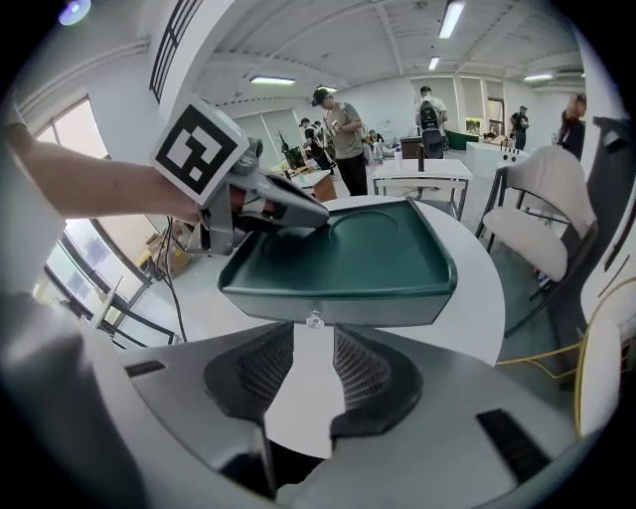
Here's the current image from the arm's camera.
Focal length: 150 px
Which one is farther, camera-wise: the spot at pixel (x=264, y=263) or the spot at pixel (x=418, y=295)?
In this photo, of the spot at pixel (x=264, y=263) and the spot at pixel (x=418, y=295), the more distant one is the spot at pixel (x=264, y=263).
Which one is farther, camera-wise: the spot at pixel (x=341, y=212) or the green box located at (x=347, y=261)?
In this photo, of the spot at pixel (x=341, y=212) and the green box located at (x=347, y=261), the more distant one is the spot at pixel (x=341, y=212).
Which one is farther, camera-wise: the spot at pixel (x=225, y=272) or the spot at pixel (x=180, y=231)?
In this photo, of the spot at pixel (x=225, y=272) and the spot at pixel (x=180, y=231), the more distant one is the spot at pixel (x=180, y=231).
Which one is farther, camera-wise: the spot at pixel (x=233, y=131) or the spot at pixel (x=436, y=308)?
In this photo, of the spot at pixel (x=233, y=131) and the spot at pixel (x=436, y=308), the more distant one is the spot at pixel (x=436, y=308).
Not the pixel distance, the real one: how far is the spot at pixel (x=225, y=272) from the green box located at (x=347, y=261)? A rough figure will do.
The segment joining the spot at pixel (x=225, y=272) and the green box located at (x=347, y=261) has a length of 16 cm.
